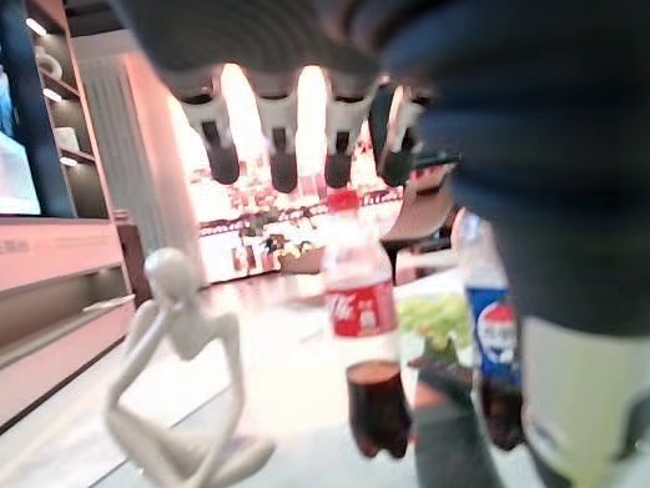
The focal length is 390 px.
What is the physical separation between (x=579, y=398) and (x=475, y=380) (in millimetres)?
296

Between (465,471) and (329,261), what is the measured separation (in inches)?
7.47

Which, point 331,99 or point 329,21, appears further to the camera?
point 331,99

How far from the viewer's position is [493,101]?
50 mm

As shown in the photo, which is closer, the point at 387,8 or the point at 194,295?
the point at 387,8

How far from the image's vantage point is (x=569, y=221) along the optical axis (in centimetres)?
5.3

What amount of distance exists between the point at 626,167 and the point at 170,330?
325 mm

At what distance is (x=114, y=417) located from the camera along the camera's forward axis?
29.9cm

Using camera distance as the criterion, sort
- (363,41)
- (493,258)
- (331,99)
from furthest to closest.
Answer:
(493,258) → (331,99) → (363,41)

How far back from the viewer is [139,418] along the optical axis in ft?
1.001

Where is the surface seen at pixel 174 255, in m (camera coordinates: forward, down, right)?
(0.315, 0.010, -0.124)

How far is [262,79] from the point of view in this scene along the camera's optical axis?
0.092m

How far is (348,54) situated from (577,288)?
6.1 centimetres

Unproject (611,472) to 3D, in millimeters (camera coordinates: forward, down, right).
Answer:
(78, 47, 58)

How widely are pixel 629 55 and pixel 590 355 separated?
0.144ft

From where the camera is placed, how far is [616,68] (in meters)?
0.043

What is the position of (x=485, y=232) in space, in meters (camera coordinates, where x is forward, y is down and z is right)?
(0.302, -0.008, 0.121)

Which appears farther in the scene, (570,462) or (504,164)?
(570,462)

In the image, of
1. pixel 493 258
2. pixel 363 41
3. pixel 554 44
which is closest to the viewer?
pixel 554 44

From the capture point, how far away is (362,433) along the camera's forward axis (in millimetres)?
321

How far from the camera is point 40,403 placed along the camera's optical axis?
4.926 ft

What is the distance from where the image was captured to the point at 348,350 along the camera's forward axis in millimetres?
321

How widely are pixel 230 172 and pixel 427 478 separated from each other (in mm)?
261
